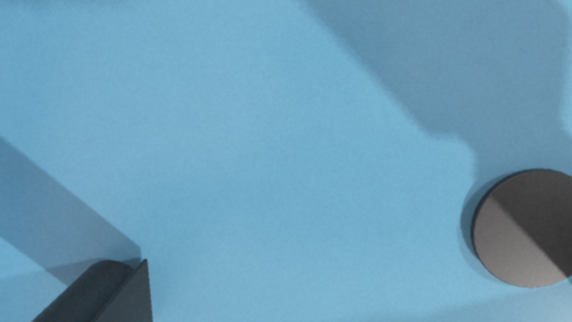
In the wrist view, how should the gripper be shifted to sit in line with the coin? 1.2 inches to the right, 0.7 inches up
what depth is the coin at 3.3 inches
